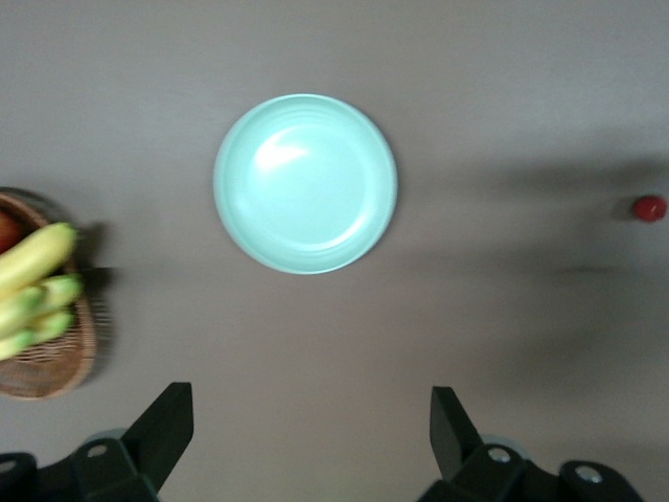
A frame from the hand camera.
> Work out whether, in its camera frame, the gripper shifts up or down to point straight at the pale mint-green plate at (305, 175).
up
> Moving forward 0.7 m along where it's aimed, does the hand stay short of the pale mint-green plate at (305, 175)? Yes or no?
no
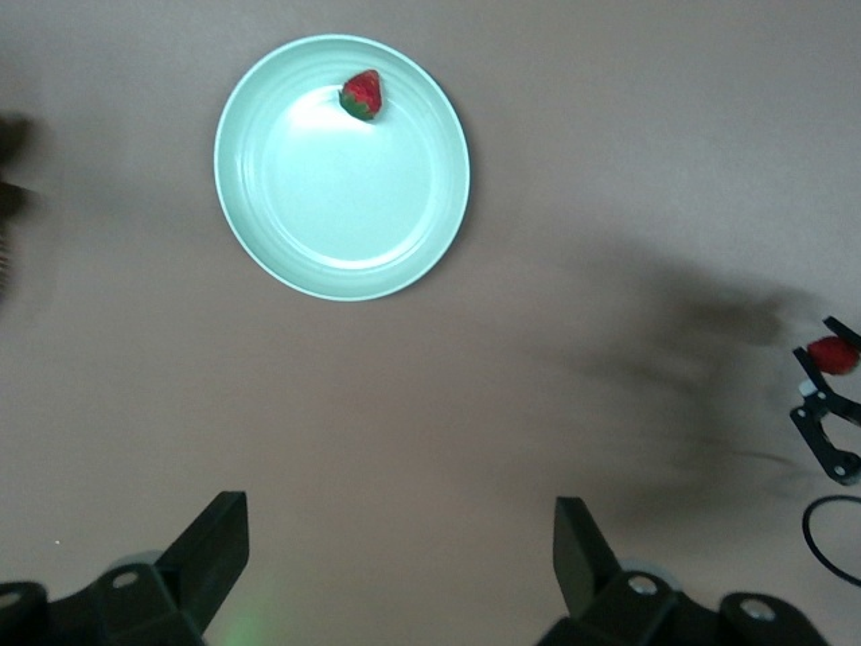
> Work out whether, in its camera frame, the gripper shifts up or down to point straight at the red strawberry at (359, 94).
up
> Moving forward 0.55 m along where it's aimed, does the hand stay short of the red strawberry at (359, 94)? Yes or no?
no
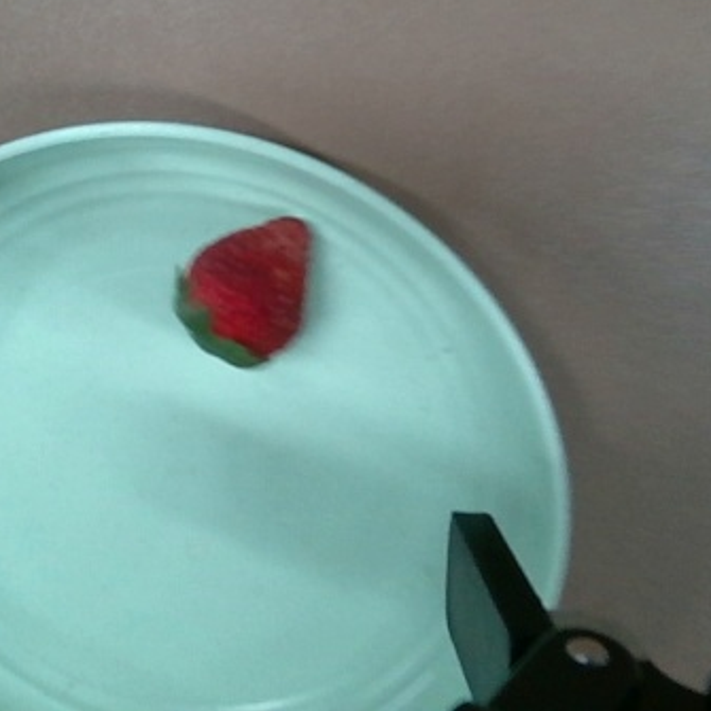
> Work out whether, in its camera frame, the gripper shifts up or down to point straight at the red strawberry at (240, 291).
up
> Moving forward 0.01 m along where it's aimed, does the hand stay short of the red strawberry at (240, 291)? Yes or no?
yes
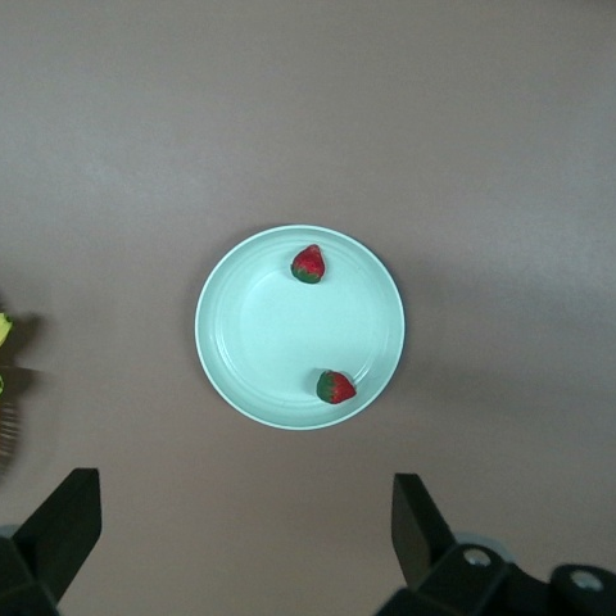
> Work out whether, in its camera frame, the gripper shifts up or down to point straight at the red strawberry at (307, 266).
up
> Moving forward 0.2 m along where it's aimed, does the hand stay short of the pale mint-green plate at (270, 330)? Yes or no?
yes
